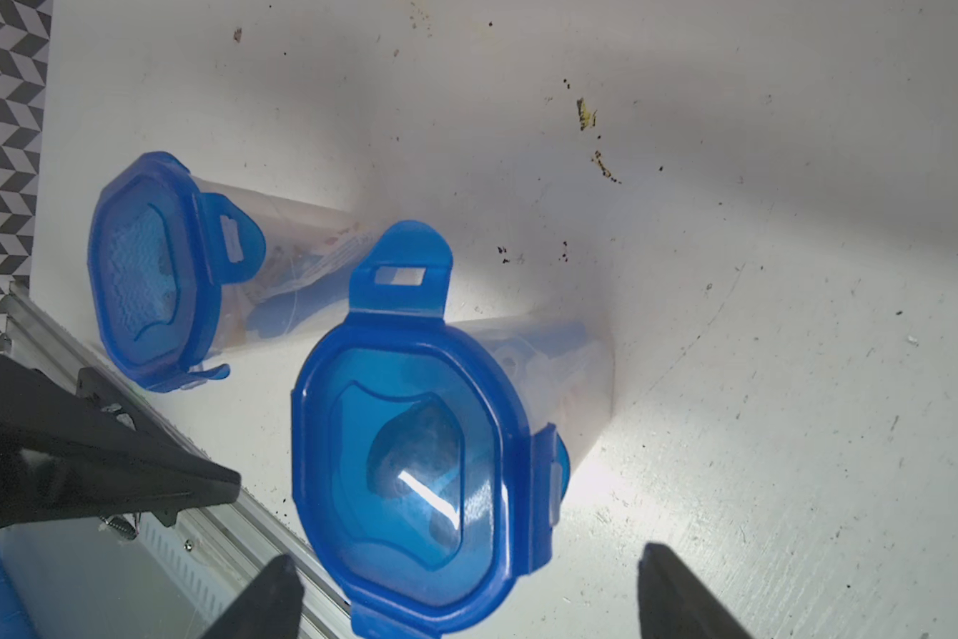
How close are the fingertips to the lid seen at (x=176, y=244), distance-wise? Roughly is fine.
The lid seen at (x=176, y=244) sits 0.15 meters from the gripper's fingertips.

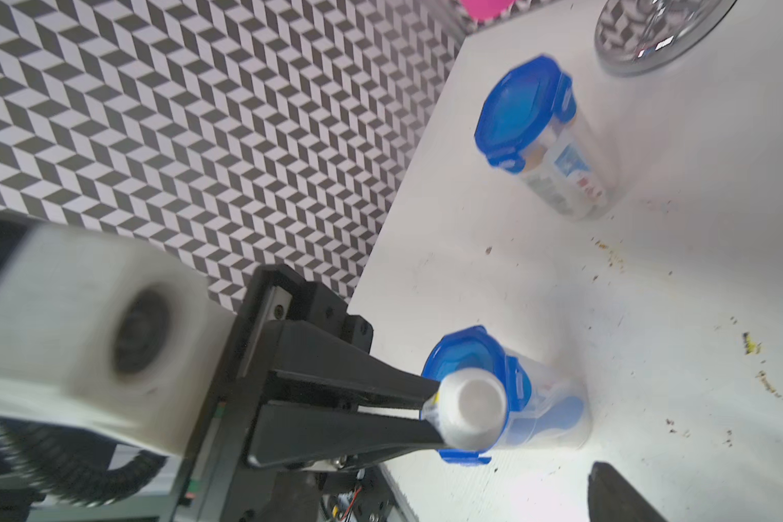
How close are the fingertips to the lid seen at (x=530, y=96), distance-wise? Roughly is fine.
The lid seen at (x=530, y=96) sits 0.28 meters from the gripper's fingertips.

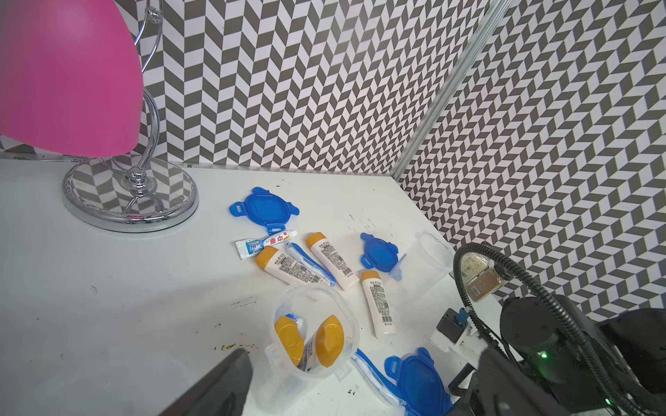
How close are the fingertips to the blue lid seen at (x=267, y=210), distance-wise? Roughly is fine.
The blue lid seen at (x=267, y=210) sits 0.40 meters from the gripper's fingertips.

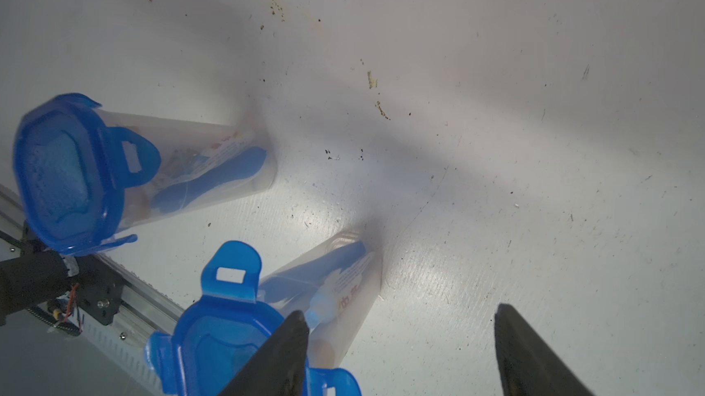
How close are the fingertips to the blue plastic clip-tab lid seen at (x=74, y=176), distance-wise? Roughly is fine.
The blue plastic clip-tab lid seen at (x=74, y=176) sits 0.20 meters from the gripper's fingertips.

